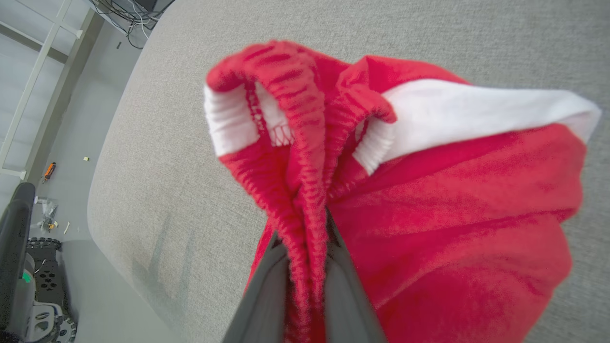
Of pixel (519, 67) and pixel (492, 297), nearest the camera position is pixel (492, 297).
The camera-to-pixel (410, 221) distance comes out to 127 mm.
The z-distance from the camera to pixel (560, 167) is 107 mm.
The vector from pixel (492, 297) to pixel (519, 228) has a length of 35 mm.
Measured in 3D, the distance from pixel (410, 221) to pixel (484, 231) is 34 mm.
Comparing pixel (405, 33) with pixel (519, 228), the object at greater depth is pixel (405, 33).
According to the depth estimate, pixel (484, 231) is 114 mm from the camera.
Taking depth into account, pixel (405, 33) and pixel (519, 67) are 78 mm apart.
